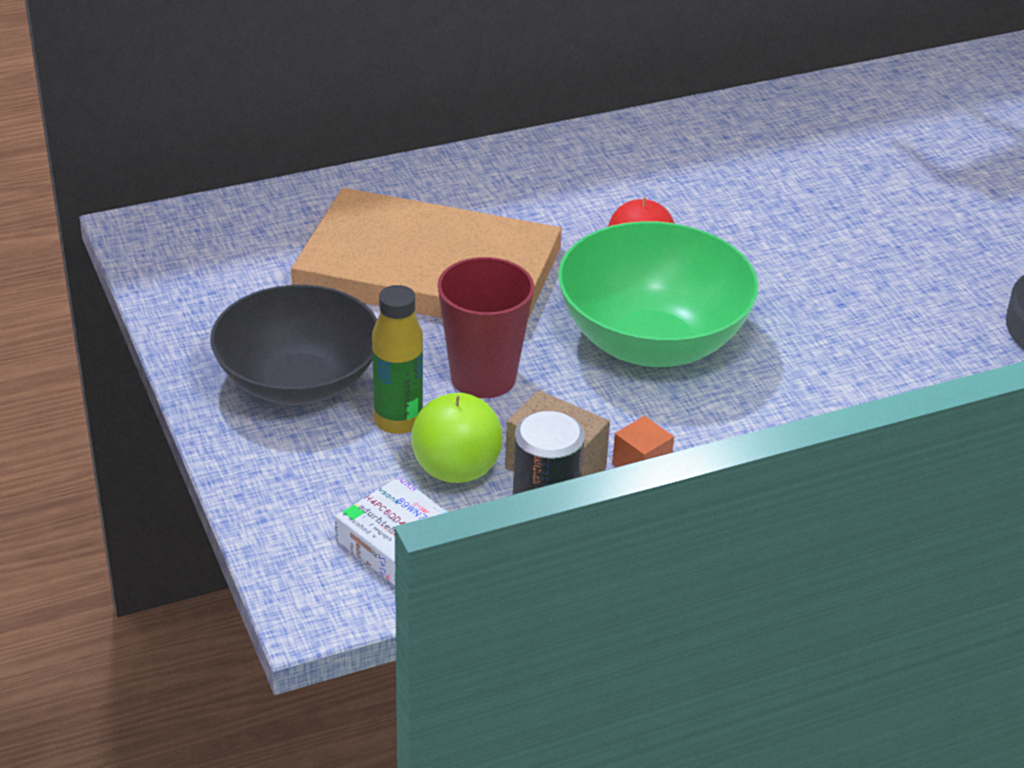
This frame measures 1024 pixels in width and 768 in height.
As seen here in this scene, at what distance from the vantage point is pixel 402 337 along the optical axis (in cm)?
159.0

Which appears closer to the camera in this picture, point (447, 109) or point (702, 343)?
point (702, 343)

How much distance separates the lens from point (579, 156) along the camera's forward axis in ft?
6.574

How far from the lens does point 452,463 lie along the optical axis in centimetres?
156.5

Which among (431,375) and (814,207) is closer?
(431,375)

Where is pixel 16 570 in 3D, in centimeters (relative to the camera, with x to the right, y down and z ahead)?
(-62.1, 23.4, 240.1)

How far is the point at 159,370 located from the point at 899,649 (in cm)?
79.8

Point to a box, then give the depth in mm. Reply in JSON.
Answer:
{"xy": [414, 247], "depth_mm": 1824}

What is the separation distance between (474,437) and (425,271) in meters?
0.280

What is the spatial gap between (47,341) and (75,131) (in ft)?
2.937

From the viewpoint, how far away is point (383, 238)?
6.017 ft

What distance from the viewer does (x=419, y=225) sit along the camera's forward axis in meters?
1.853

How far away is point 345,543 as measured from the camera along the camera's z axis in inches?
60.62

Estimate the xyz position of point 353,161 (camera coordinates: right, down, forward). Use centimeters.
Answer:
(-17.1, -24.1, 207.1)

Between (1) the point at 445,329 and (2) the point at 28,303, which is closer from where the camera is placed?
(1) the point at 445,329

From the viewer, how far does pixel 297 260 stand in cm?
180.2

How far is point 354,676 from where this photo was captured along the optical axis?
2282mm

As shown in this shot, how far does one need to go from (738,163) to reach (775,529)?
1.017 m
